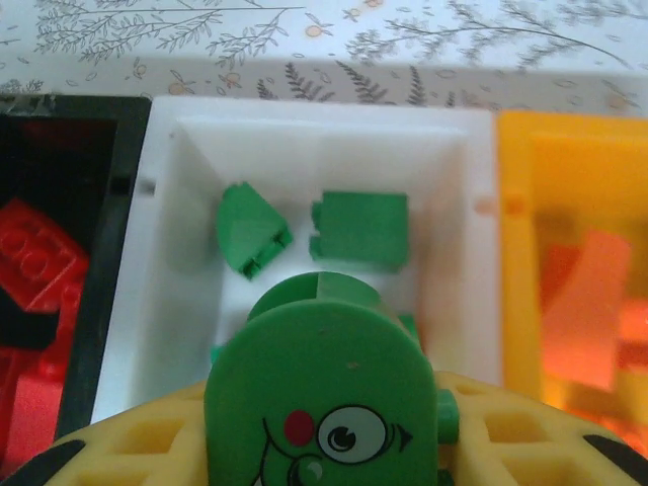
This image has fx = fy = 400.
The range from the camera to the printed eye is sixty-three millimetres.
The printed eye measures eleven millimetres across.
